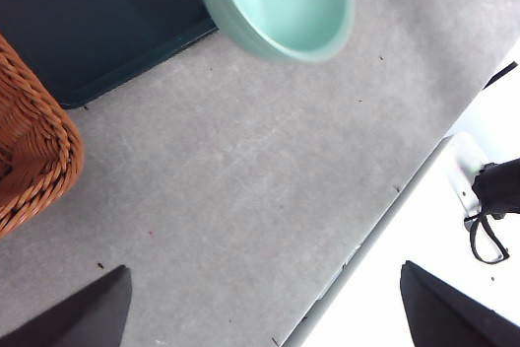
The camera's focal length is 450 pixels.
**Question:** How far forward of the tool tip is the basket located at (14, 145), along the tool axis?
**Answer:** roughly 18.3 centimeters

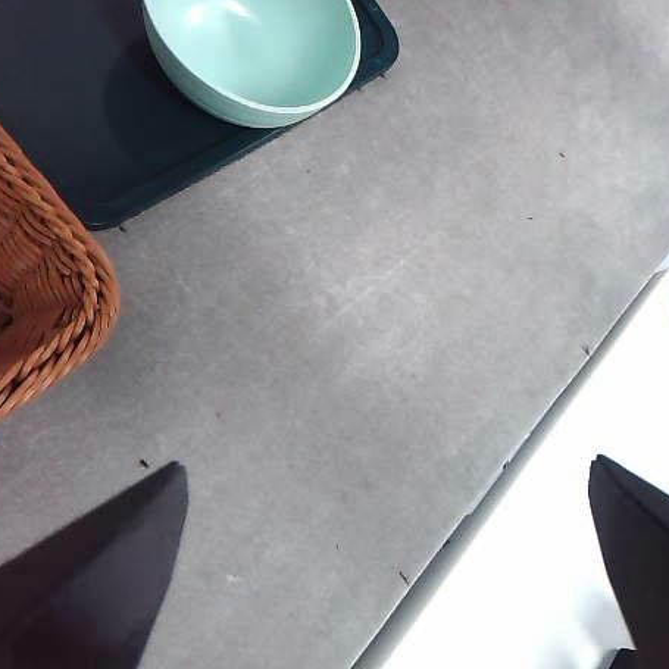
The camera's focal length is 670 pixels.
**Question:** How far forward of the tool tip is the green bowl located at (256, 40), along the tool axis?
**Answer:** roughly 34.5 centimeters

